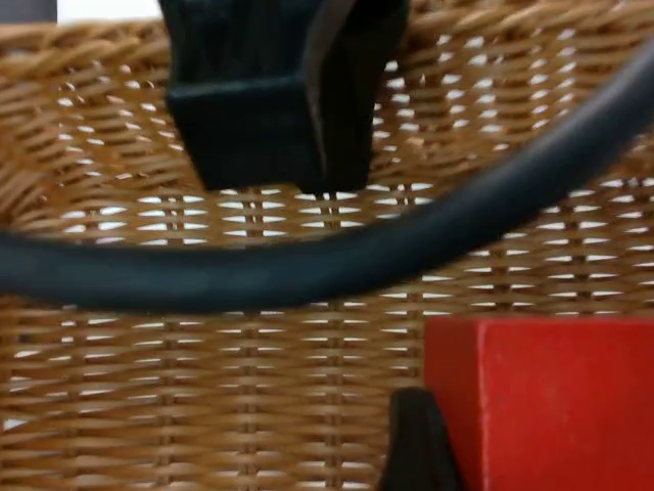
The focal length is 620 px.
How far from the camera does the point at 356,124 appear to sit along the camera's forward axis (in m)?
0.161

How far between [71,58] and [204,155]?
8.4 centimetres

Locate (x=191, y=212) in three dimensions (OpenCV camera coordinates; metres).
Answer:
(-0.046, -0.017, 0.214)

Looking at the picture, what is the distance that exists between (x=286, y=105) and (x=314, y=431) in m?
0.126

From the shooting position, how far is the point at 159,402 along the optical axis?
0.676ft

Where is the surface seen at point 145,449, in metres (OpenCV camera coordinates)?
(-0.058, 0.060, 0.203)

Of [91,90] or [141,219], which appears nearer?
[91,90]

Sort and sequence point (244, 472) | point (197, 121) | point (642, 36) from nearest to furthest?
point (197, 121) → point (642, 36) → point (244, 472)

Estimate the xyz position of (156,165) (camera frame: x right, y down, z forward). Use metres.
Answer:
(-0.056, -0.032, 0.206)

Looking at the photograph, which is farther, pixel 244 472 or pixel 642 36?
pixel 244 472

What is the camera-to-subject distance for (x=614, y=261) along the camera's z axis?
0.684 feet

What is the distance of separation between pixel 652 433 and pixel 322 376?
0.136 meters

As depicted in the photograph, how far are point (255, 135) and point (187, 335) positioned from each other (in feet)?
0.394

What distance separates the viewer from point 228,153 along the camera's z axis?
0.107 metres

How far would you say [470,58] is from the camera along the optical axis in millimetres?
166

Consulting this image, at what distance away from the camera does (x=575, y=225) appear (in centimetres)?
21.1

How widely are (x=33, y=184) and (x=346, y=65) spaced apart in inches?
4.97

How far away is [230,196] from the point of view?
8.41 inches

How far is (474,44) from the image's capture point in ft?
0.532

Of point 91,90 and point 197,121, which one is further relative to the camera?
point 91,90

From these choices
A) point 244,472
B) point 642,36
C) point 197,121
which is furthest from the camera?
point 244,472

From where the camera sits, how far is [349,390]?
0.204 metres

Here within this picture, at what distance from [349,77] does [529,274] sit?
101 mm
